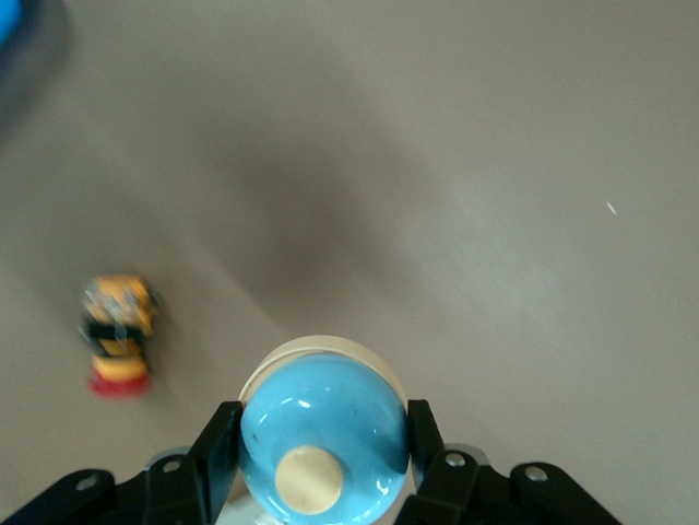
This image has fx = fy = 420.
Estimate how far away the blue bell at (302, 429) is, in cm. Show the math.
Real size ≈ 5.3 cm
Opposite edges: (240, 429), (406, 429)
Apparent size = 406 - 240 = 166 px
Distance from the camera = focal length * real size / apparent size = 420 * 5.3 / 166 = 13.4 cm
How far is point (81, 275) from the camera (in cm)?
30.4
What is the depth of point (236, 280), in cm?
29.3
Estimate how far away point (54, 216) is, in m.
0.298
